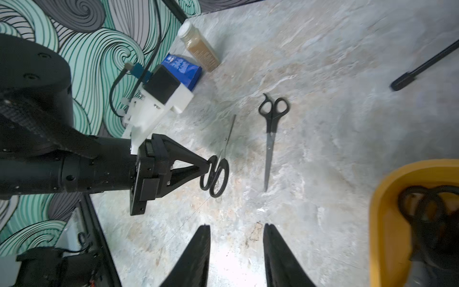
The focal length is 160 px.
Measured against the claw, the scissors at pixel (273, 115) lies right.
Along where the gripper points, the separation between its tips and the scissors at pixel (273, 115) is 20.7 centimeters.
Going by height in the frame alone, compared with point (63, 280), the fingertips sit higher.
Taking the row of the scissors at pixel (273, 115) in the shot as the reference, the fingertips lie below it.
